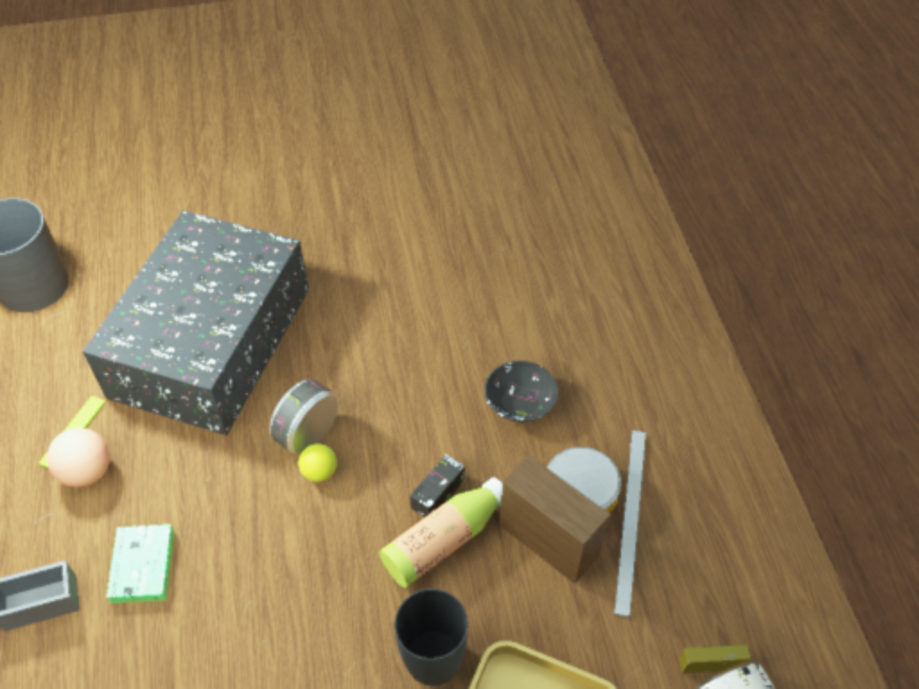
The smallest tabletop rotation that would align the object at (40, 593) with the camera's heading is 72 deg.
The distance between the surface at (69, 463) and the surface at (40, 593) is 14.0 cm.
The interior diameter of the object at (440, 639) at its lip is 6.8 cm.
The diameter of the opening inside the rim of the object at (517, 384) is 8.4 cm.
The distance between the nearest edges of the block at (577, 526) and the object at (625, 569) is 2.3 cm.
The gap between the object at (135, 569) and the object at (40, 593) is 3.2 cm.
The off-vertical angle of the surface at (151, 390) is 0 deg.
